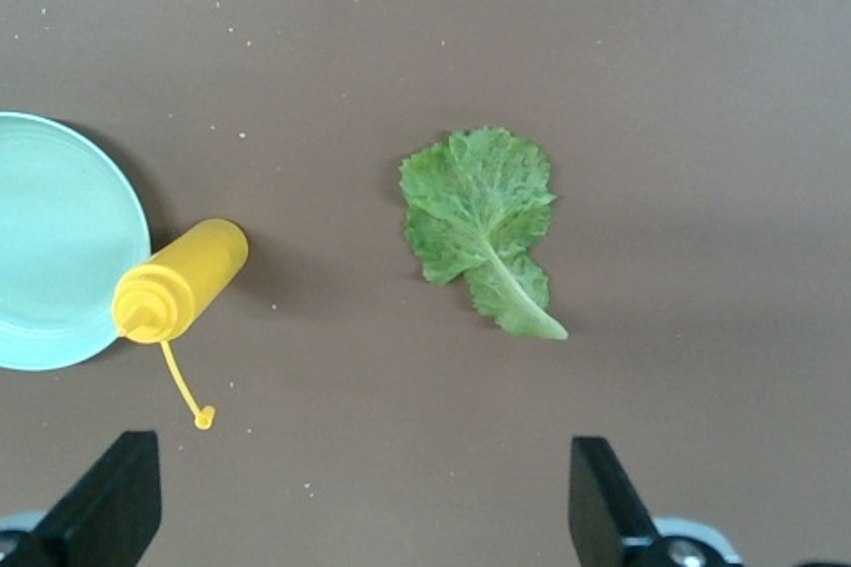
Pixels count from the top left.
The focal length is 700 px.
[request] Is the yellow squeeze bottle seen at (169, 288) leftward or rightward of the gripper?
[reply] left
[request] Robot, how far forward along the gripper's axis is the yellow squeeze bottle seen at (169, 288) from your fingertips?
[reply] approximately 232 mm
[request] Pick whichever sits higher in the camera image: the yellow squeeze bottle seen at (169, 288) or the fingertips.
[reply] the yellow squeeze bottle seen at (169, 288)
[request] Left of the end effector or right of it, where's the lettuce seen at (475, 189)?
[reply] right
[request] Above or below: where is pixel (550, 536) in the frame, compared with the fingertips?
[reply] below
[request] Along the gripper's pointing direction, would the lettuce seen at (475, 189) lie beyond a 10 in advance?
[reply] yep
